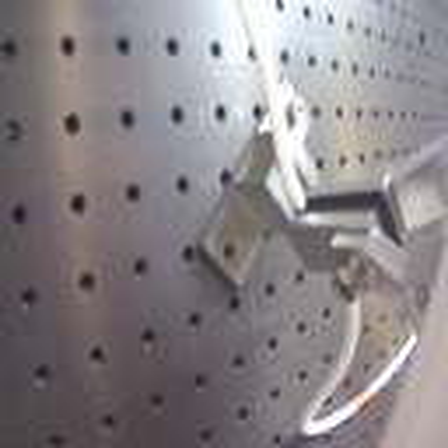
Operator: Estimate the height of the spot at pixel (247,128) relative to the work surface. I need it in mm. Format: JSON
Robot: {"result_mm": 0}
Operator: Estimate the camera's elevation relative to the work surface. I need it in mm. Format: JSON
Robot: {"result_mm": 152}
